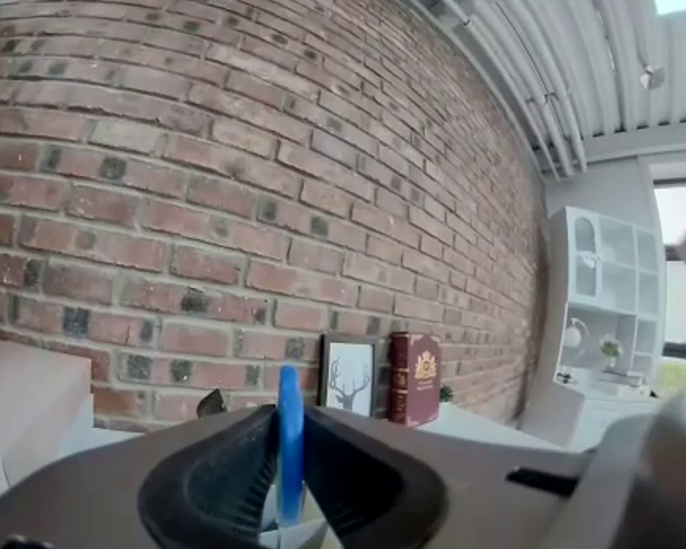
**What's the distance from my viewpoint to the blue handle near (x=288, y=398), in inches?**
3.8 inches

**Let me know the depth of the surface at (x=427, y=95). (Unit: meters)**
0.751 meters

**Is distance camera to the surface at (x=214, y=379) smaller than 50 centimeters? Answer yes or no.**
yes

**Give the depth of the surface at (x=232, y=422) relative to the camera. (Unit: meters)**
0.073 meters

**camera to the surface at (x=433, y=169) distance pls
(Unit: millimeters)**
718 millimeters

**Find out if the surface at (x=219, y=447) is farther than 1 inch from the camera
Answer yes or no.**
yes

